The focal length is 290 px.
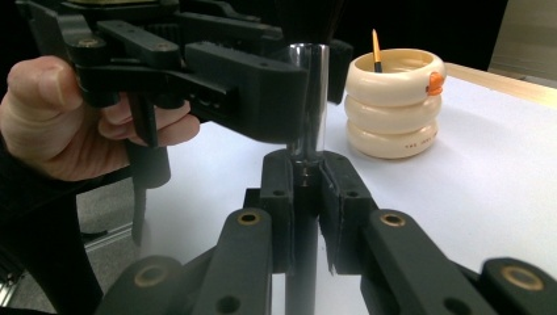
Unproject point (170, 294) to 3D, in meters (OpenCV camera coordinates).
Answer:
(-0.019, 0.024, 0.050)

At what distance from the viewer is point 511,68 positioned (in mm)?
1361

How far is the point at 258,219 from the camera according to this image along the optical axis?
68mm

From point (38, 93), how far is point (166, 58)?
8.1 cm

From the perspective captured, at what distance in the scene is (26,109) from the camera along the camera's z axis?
0.14m

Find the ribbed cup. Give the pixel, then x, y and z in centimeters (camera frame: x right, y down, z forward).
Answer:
(394,101), at (11.2, -5.3, 27.3)

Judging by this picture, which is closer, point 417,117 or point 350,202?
point 350,202

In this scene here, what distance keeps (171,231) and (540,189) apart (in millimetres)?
343

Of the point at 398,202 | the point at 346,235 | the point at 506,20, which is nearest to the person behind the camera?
the point at 346,235

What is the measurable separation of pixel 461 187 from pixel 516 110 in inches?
6.83

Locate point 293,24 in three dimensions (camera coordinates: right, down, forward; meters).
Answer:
(0.004, -0.034, 0.072)

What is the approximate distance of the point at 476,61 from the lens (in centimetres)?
114.6

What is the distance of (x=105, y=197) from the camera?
5.726 ft

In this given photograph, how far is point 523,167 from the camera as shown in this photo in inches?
10.69

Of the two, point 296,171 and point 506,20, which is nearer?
point 296,171

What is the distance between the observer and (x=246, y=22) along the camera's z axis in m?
0.14

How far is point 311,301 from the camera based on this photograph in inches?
3.70
